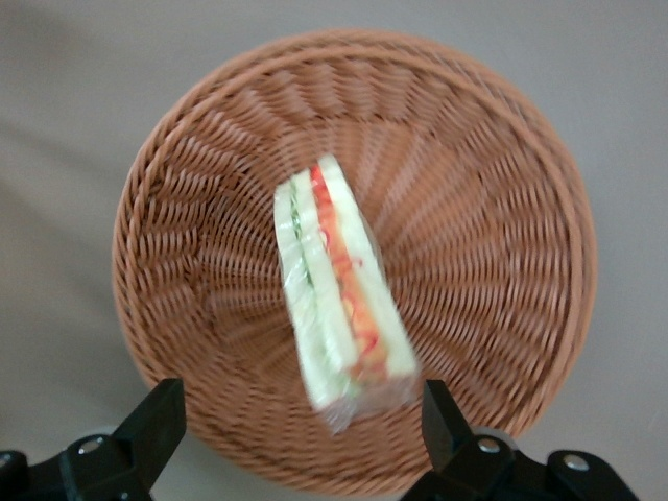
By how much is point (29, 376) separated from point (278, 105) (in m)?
0.310

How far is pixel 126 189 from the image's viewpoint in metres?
0.236

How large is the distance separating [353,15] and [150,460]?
26.3cm

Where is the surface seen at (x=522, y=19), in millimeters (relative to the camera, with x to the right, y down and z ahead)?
(116, -148, 251)

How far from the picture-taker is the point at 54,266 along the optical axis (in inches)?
12.33

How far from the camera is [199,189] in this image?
0.267 m

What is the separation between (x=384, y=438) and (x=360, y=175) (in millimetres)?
189

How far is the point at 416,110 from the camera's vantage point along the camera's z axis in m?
0.245

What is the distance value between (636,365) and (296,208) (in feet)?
0.917

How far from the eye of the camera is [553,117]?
0.264 meters

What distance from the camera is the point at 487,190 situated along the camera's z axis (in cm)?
26.4

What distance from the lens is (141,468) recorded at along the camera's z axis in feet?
0.379

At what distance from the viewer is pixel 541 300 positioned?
0.850ft

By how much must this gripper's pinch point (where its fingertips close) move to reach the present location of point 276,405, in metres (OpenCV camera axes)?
(-0.034, 0.060, 0.140)

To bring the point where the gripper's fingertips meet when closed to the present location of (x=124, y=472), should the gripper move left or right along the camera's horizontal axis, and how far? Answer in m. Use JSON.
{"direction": "left", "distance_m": 0.035}

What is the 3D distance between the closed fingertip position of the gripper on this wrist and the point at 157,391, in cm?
5.7

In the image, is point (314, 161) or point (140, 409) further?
point (314, 161)

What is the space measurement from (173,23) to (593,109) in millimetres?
280

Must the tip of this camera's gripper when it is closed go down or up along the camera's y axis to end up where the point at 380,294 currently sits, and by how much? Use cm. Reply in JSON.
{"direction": "up", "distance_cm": 3.4}

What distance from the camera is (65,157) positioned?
11.46 inches

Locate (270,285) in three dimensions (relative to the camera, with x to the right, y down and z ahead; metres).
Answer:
(-0.047, 0.021, 0.290)

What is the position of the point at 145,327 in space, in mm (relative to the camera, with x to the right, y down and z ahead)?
(-125, 47, 263)

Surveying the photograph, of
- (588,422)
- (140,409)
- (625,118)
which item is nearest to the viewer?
(140,409)

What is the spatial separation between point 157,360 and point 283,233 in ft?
0.398

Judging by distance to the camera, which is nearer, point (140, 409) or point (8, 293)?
point (140, 409)

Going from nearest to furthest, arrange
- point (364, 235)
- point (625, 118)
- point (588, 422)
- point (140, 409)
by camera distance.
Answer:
point (140, 409)
point (364, 235)
point (625, 118)
point (588, 422)

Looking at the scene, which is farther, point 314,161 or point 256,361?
point 256,361
